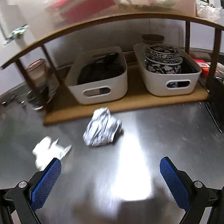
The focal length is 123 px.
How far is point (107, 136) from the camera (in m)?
0.20
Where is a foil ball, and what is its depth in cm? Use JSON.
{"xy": [102, 128], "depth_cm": 19.8}
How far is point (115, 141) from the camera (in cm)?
22.4
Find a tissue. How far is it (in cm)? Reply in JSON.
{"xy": [49, 150], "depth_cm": 21.9}
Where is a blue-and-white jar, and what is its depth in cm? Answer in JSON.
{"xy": [164, 57], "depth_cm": 19.2}
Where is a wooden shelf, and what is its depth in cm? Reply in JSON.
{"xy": [129, 104], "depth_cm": 26.3}
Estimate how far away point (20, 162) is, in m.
0.24
